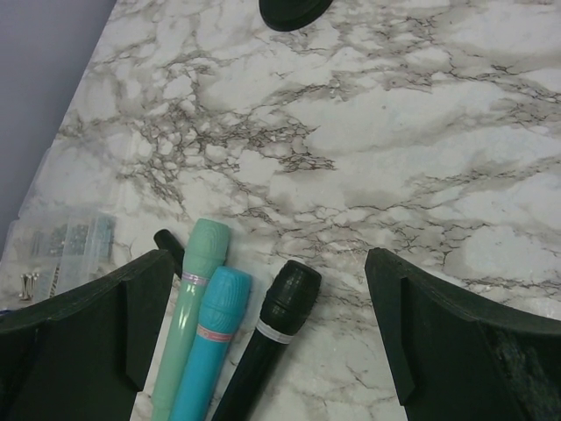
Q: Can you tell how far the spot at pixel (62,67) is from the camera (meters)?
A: 0.648
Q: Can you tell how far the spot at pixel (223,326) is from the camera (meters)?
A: 0.336
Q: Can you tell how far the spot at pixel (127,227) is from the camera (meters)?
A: 0.481
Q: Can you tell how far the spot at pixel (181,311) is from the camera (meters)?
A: 0.363
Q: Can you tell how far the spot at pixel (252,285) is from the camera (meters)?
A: 0.373
